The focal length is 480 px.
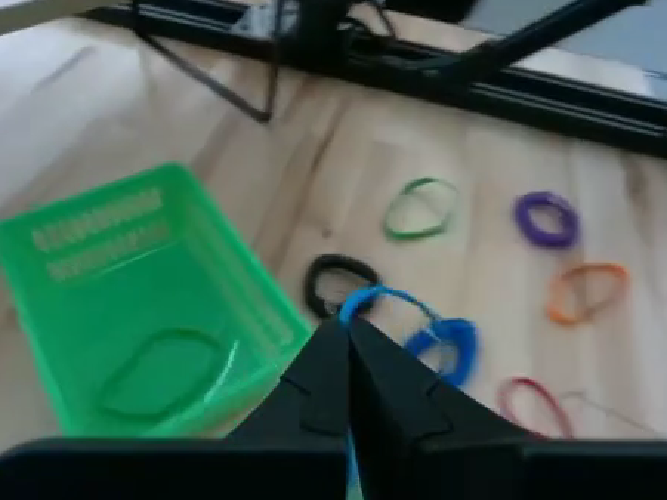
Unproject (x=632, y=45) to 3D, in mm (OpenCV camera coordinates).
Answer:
(349, -240, 581)

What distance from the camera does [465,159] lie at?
42.6cm

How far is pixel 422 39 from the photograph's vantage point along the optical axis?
54.2 centimetres

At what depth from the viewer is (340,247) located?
341 mm

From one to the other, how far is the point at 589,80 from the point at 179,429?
0.531 meters

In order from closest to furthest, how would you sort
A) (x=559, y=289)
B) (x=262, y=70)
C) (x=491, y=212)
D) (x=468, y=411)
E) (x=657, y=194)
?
(x=468, y=411)
(x=559, y=289)
(x=491, y=212)
(x=657, y=194)
(x=262, y=70)

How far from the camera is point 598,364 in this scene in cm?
30.6

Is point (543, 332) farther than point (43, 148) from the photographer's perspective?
No

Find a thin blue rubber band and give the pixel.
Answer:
(385, 299)

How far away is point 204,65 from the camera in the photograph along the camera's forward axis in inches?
18.62

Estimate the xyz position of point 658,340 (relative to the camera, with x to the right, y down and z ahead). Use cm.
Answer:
(21.2, 6.0, 32.5)

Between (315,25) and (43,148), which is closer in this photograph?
(43,148)

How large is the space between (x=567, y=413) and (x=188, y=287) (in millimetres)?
236

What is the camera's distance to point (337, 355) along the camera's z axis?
84 mm

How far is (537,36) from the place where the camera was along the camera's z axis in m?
0.410

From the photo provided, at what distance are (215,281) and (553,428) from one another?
0.213 m

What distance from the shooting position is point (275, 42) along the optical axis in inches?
17.14

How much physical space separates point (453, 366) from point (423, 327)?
2.8 cm
